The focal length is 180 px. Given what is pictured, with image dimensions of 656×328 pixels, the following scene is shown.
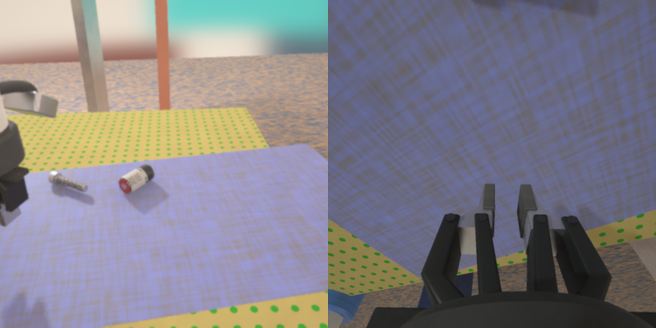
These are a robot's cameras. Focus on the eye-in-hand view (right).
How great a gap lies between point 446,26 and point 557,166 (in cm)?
12.6

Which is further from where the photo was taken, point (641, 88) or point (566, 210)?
point (566, 210)

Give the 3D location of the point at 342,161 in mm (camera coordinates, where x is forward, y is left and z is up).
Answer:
(156, 127, 2)

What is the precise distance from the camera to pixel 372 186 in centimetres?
17.0

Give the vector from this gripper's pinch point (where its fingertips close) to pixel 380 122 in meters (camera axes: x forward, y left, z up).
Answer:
(0.018, 0.093, 0.054)

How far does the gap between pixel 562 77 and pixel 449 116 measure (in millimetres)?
81

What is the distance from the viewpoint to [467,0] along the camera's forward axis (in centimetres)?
9.9

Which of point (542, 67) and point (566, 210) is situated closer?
point (542, 67)

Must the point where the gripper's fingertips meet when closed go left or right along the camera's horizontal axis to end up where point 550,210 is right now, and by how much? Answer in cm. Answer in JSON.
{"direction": "right", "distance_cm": 5.0}

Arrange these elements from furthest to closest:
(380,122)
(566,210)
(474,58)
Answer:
(566,210), (380,122), (474,58)

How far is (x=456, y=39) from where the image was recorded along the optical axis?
10.9 centimetres

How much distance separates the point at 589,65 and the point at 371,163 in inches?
7.09

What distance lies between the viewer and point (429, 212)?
0.19 metres

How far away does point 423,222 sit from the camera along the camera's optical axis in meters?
0.20

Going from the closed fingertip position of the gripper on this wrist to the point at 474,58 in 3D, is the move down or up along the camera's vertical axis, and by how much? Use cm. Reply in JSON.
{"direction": "up", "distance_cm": 8.8}

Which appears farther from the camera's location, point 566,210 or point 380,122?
point 566,210

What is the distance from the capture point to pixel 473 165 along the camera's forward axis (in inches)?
6.17

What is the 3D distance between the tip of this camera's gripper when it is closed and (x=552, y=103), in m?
0.07

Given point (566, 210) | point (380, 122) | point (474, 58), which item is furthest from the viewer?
point (566, 210)

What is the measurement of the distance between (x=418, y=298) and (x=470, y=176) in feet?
9.14

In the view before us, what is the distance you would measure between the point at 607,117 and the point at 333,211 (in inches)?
10.53

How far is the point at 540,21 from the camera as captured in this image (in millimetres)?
104

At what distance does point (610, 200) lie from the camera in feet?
0.58

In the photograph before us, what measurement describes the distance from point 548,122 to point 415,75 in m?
0.10

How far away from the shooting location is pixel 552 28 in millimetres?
105

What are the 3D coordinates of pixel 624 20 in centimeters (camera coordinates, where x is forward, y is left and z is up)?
(10.3, -7.4, 8.1)

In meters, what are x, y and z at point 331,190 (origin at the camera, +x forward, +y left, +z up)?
(0.173, 0.152, -0.025)
